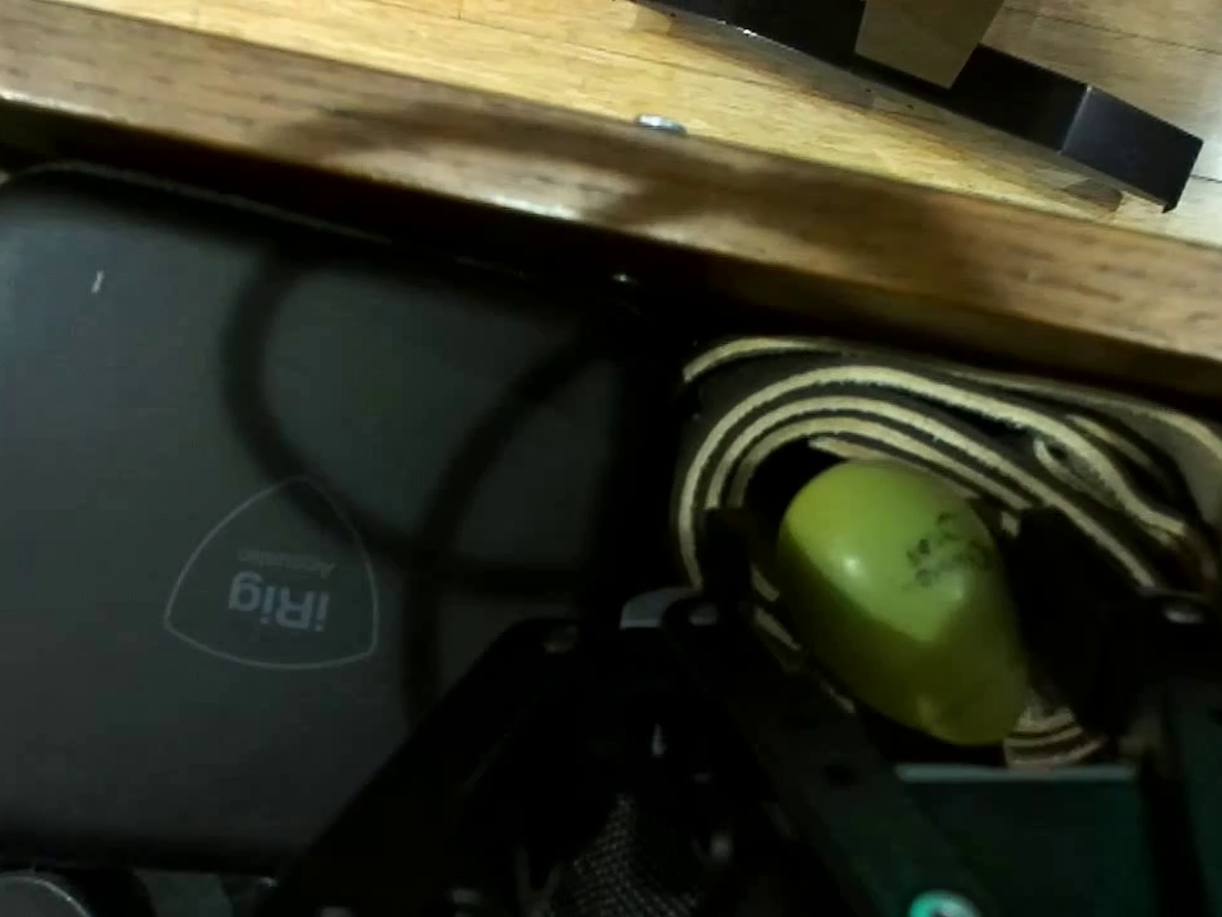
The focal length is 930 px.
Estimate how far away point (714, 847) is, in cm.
10.7
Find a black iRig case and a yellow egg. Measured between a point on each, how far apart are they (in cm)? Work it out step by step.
Black iRig case: pixel (274, 535), depth ~ 15.6 cm
Yellow egg: pixel (900, 597), depth ~ 15.2 cm
Offset across the image ~ 10.4 cm
Depth offset = 15.6 - 15.2 = 0.4 cm
Straight-line distance = sqrt(offset across the image**2 + depth offset**2) = sqrt(10.4**2 + 0.4**2) = 10.4 cm
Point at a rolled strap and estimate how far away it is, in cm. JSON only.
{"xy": [885, 396], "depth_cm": 17.7}
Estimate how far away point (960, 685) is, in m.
0.15
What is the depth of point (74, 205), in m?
0.15
